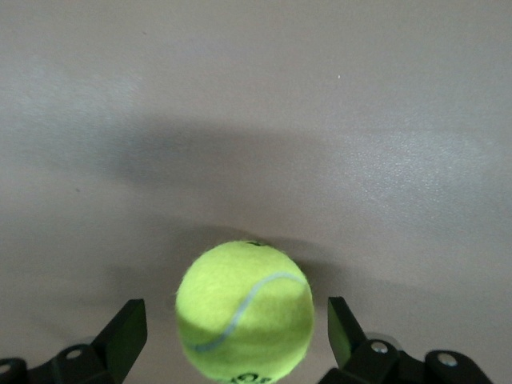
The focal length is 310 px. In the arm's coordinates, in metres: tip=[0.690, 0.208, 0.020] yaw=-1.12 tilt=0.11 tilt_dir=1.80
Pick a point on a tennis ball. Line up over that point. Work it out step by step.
Tennis ball: at (246, 311)
Spot straight below the gripper: (237, 305)
Offset right in the image ≈ 0.010 m
Offset up in the image ≈ 0.014 m
Image right, in the arm's axes = (cos(yaw), sin(yaw)) = (cos(-1.12), sin(-1.12)) = (0.436, -0.900)
Image up, in the arm's axes = (-sin(yaw), cos(yaw)) = (0.900, 0.436)
Move = offset right × image right + offset up × image up = 0.010 × (0.436, -0.900) + 0.014 × (0.900, 0.436) = (0.017, -0.003) m
New position = tip + move = (0.690, 0.208) + (0.017, -0.003) = (0.707, 0.205) m
Distance to move = √(0.017² + (-0.003)²) = 0.017 m
Lined up to begin with (within 0.02 m)? 0.017 < 0.02, so yes
